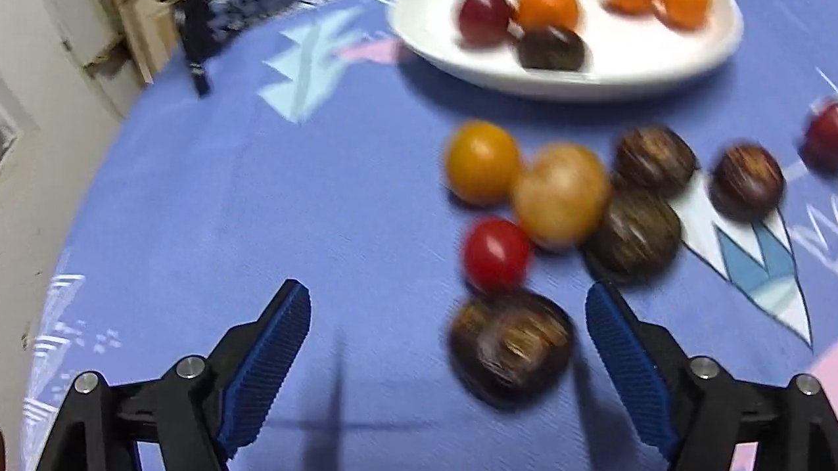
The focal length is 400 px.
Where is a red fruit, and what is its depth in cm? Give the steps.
Pixel: (498, 250)
Edges: (462, 254), (531, 254)
Size in pixels = 531 - 462 = 69 px
True size ≈ 2.6 cm
Depth = focal length * true size / size in pixels = 400 * 2.6 / 69 = 15.1 cm
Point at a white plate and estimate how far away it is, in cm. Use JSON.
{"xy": [637, 57], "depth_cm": 23.3}
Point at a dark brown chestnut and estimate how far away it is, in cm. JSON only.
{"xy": [746, 188], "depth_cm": 14.3}
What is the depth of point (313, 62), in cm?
31.5
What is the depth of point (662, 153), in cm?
16.2
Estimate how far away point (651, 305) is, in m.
0.139
